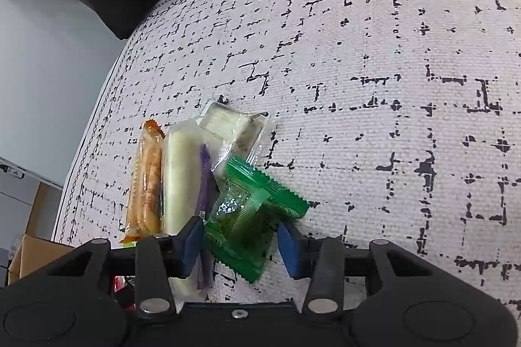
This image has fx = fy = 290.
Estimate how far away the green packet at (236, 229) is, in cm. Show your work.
True size ≈ 5.3 cm
Edges: (216, 258), (272, 179)
Size in pixels = √((272 - 216)² + (258 - 179)²) = 97 px
Depth = focal length × true size / size in pixels = 290 × 5.3 / 97 = 15.8 cm
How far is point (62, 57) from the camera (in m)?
1.187
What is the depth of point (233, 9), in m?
0.311
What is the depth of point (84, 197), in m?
0.405
